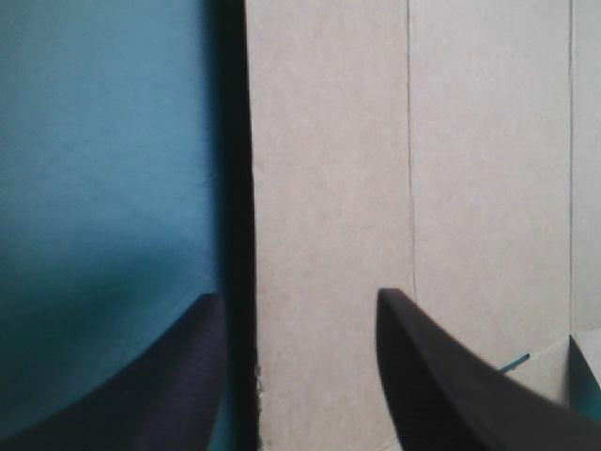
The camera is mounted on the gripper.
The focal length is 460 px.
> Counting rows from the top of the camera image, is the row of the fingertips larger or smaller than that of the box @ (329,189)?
Larger
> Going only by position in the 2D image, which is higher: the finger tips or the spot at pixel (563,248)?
The spot at pixel (563,248)
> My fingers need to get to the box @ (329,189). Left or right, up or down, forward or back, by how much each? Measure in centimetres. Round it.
Right by 1cm, up by 1cm and forward by 7cm
